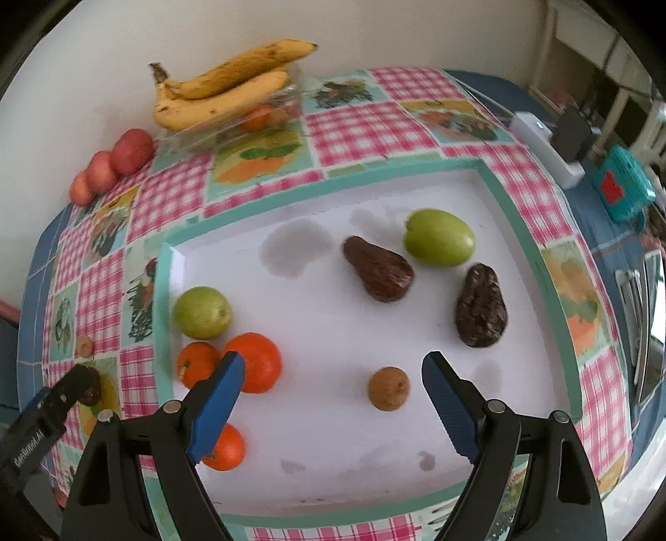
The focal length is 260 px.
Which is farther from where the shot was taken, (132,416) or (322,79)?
(322,79)

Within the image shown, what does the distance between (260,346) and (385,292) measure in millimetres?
83

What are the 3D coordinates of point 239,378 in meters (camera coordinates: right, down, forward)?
(-0.042, 0.042, 0.105)

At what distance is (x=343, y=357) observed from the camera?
16.6cm

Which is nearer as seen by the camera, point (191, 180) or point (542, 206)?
point (542, 206)

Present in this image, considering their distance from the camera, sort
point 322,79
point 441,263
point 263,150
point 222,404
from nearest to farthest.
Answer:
point 222,404, point 441,263, point 263,150, point 322,79

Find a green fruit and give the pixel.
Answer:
(202, 312)

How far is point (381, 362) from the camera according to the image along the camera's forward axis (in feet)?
0.529

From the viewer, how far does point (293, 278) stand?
190 mm

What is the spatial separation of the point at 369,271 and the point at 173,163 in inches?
12.71

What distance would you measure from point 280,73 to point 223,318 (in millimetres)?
283

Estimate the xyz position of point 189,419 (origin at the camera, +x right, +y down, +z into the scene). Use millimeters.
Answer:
(-45, 42, 64)

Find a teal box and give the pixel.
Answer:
(622, 187)

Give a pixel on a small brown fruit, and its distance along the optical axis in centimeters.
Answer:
(388, 388), 13.5 centimeters

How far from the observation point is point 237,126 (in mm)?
250

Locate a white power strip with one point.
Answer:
(545, 142)

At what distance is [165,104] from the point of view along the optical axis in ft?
0.653

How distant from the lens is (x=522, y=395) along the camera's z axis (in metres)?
0.137

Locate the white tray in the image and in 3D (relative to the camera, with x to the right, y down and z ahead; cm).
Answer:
[333, 479], at (0.1, 13.1, 13.7)

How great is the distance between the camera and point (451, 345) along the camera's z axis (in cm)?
15.8

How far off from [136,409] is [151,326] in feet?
0.280

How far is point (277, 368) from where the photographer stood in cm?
15.0
